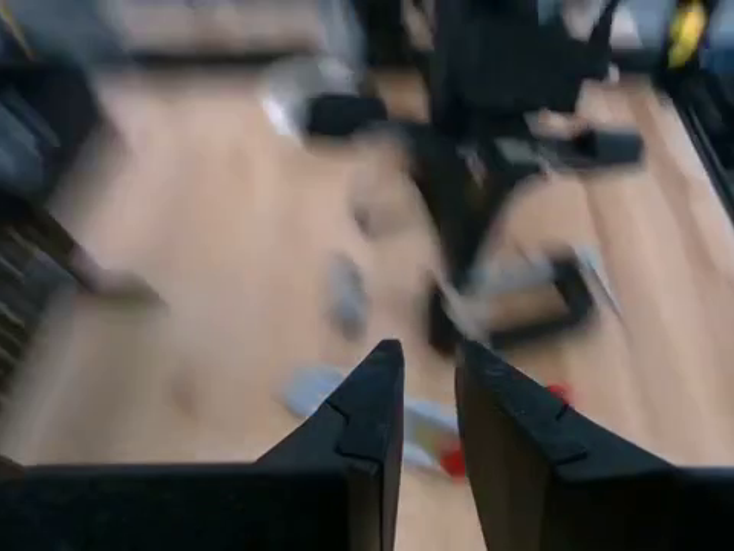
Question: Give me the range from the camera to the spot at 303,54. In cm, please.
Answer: 63.8 cm

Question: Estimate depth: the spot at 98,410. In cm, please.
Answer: 38.8 cm

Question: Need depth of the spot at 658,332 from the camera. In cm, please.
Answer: 40.0 cm

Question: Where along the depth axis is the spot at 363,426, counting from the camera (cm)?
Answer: 6.8 cm

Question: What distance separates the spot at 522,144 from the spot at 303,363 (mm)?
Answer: 242 mm

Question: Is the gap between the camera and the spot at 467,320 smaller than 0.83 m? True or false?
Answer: True

